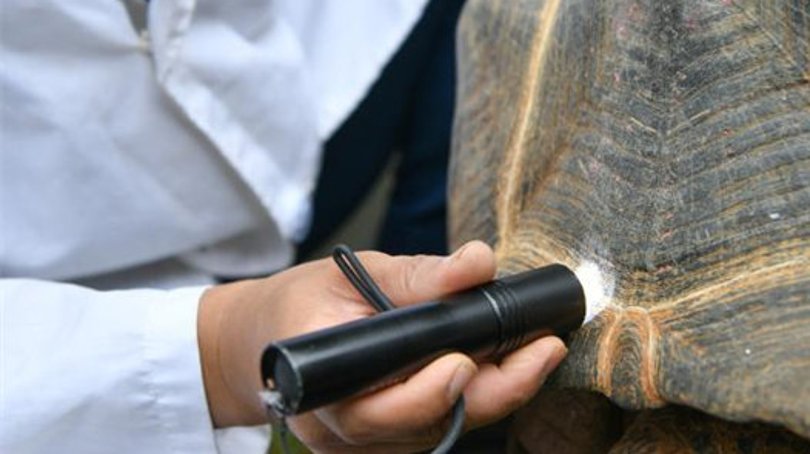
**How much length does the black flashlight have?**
12.5 cm

